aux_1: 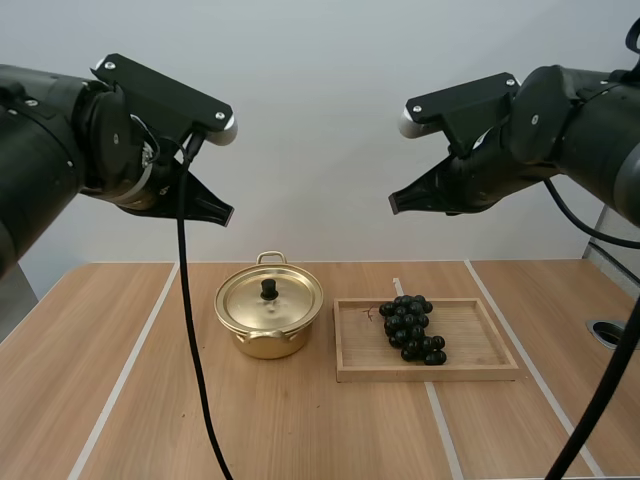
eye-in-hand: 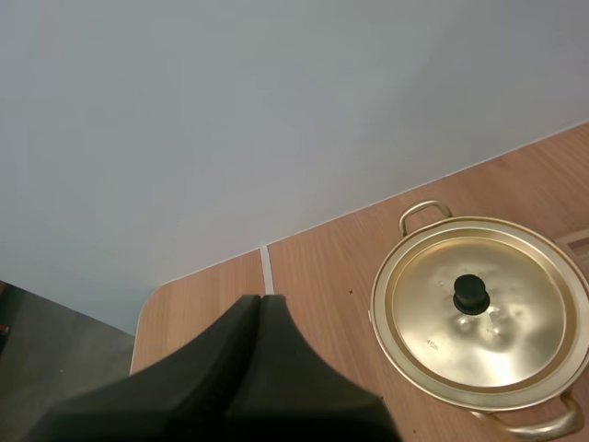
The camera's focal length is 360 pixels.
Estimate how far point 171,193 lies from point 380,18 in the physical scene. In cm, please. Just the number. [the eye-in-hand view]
29.4

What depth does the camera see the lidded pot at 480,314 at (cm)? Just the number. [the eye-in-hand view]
29.0

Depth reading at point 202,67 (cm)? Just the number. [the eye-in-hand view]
32.3

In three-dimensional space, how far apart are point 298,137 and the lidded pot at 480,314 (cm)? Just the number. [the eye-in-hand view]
25.0

